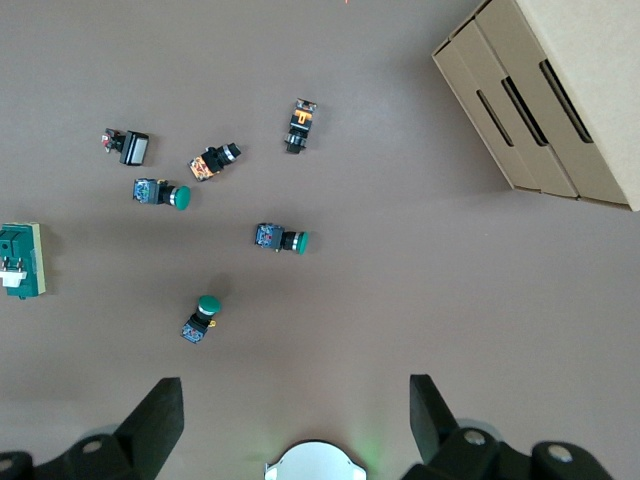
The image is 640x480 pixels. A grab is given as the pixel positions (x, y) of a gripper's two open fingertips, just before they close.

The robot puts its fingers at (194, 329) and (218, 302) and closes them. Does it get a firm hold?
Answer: No

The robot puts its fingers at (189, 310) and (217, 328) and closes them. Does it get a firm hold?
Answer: Yes

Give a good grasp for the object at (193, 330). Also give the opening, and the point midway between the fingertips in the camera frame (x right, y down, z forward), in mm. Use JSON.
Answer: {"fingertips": [[189, 308], [221, 326]], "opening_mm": 61, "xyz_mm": [-199, 129, 657]}

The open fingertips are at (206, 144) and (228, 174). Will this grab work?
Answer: Yes

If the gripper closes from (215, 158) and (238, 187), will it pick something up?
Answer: No

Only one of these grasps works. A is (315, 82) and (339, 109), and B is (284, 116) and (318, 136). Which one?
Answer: B

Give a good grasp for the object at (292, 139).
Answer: [[284, 124], [316, 133]]

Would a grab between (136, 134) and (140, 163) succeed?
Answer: No

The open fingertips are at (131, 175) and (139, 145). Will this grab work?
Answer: No

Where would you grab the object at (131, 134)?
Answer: [[130, 171], [145, 125]]

